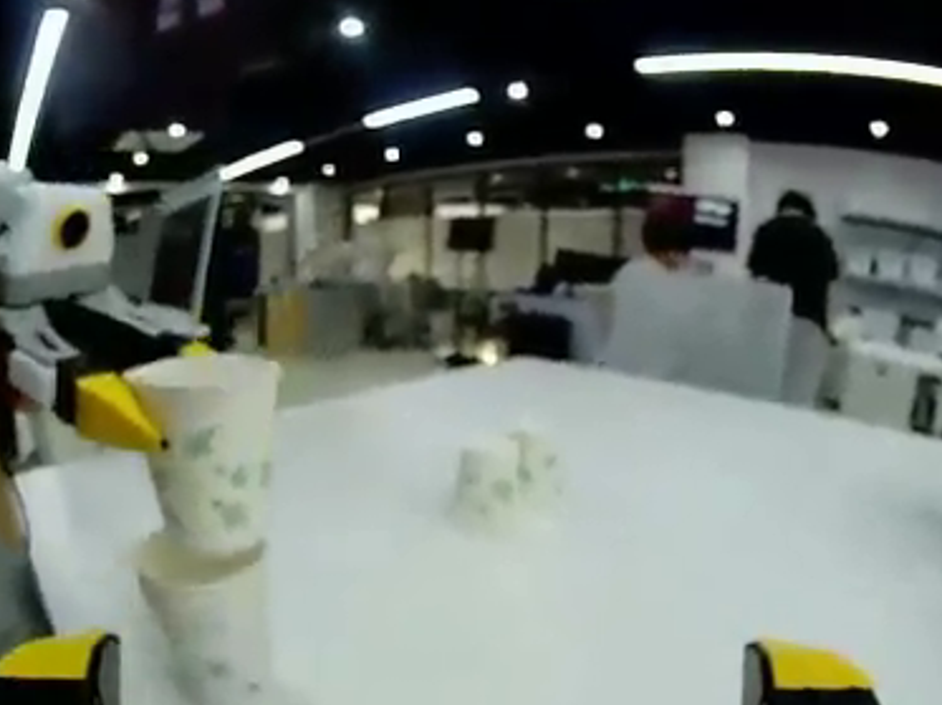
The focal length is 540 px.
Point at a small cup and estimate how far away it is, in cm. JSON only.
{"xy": [486, 476], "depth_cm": 46.2}
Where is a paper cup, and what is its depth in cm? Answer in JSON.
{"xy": [205, 602], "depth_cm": 23.0}
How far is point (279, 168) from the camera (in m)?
5.40
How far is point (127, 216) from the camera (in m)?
5.37
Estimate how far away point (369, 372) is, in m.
4.81
